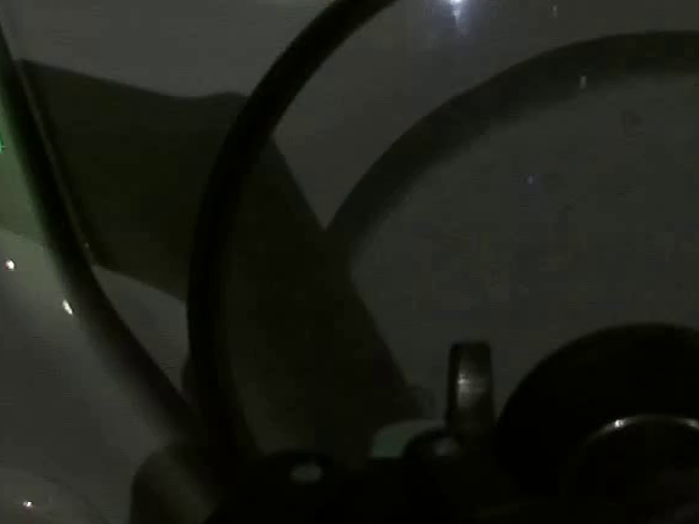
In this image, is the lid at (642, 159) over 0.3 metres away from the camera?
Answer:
No.
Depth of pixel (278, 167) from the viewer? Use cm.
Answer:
22.7 centimetres.
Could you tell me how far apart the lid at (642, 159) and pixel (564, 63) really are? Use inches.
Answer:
1.2 inches.
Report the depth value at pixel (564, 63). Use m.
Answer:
0.208 metres.
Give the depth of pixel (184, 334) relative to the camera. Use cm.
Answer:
24.4 centimetres.
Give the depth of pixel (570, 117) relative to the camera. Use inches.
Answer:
8.2 inches.
